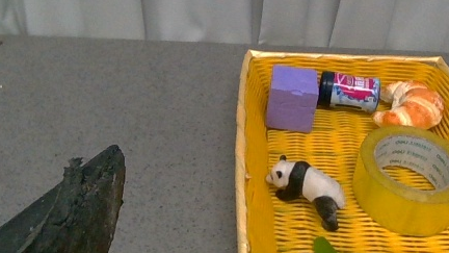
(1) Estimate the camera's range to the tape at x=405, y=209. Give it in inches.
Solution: 15.5 in
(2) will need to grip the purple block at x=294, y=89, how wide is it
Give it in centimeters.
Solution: 5.6 cm
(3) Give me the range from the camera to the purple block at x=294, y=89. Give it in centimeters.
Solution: 49.9 cm
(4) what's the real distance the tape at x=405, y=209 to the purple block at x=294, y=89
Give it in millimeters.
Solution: 183 mm
